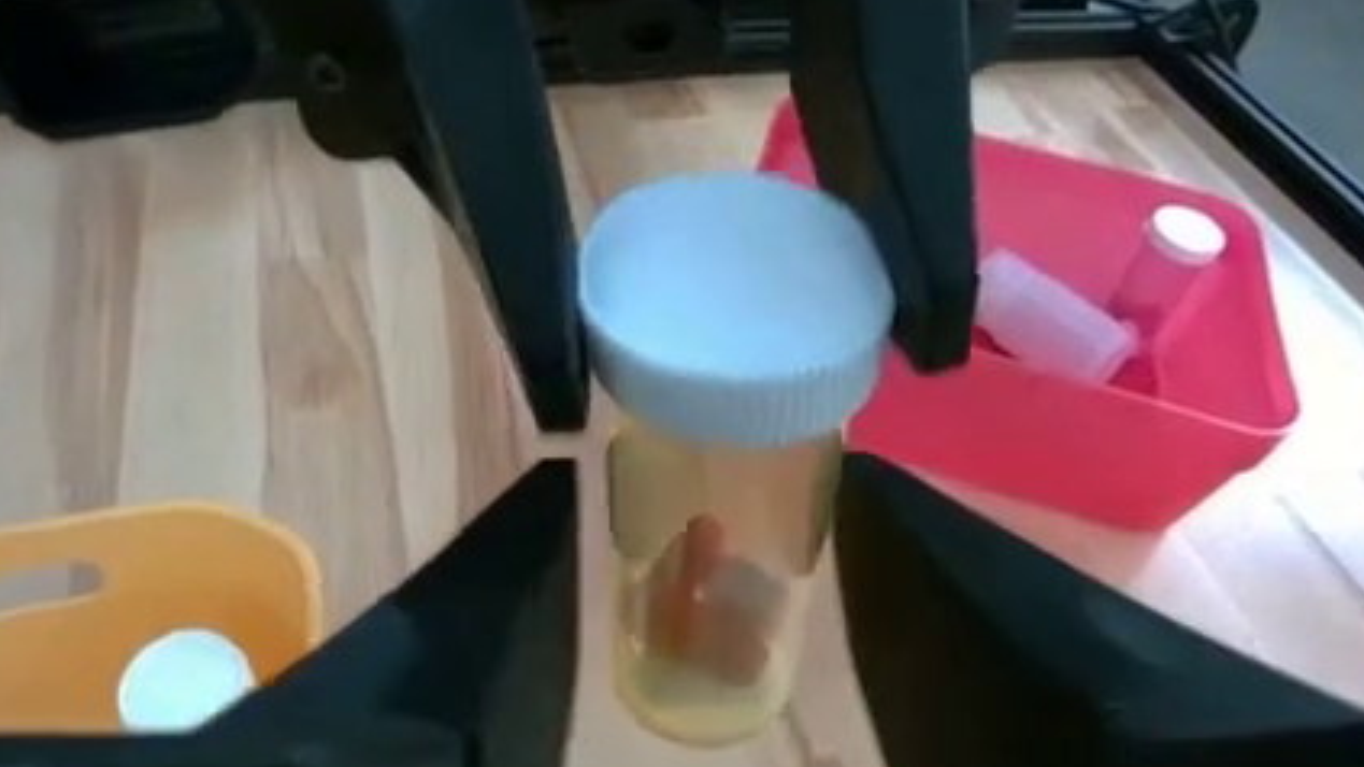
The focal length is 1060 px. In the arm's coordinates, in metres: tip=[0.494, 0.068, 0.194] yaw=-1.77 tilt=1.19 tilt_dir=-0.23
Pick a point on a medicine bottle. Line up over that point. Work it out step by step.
Medicine bottle: at (733, 275)
Where the gripper would land: (733, 508)
Offset right in the image ~ -0.004 m
Offset up in the image ~ -0.004 m
Image right, in the arm's axes = (cos(yaw), sin(yaw)) = (cos(-1.77), sin(-1.77)) = (-0.198, -0.980)
Image up, in the arm's axes = (-sin(yaw), cos(yaw)) = (0.980, -0.198)
Move = offset right * image right + offset up * image up = -0.004 * (-0.198, -0.980) + (-0.004) * (0.980, -0.198) = (-0.003, 0.005) m
Target = tip + move = (0.494, 0.068) + (-0.003, 0.005) = (0.491, 0.073) m
Distance to move = sqrt((-0.003)**2 + 0.005**2) = 0.006 m
Lined up already (within 0.02 m)? 0.006 < 0.02, so yes
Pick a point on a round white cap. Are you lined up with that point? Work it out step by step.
Round white cap: at (188, 678)
Where the gripper would land: (733, 508)
Offset right in the image ~ -0.098 m
Offset up in the image ~ 0.050 m (as if seen from straight overhead; perspective puts the point's pixel below the landing spot)
Image right, in the arm's axes = (cos(yaw), sin(yaw)) = (cos(-1.77), sin(-1.77)) = (-0.198, -0.980)
Image up, in the arm's axes = (-sin(yaw), cos(yaw)) = (0.980, -0.198)
Move = offset right * image right + offset up * image up = -0.098 * (-0.198, -0.980) + 0.050 * (0.980, -0.198) = (0.068, 0.086) m
Target = tip + move = (0.494, 0.068) + (0.068, 0.086) = (0.562, 0.154) m
Distance to move = sqrt(0.068**2 + 0.086**2) = 0.110 m
Lined up (within 0.02 m)? 0.110 >= 0.02, so no
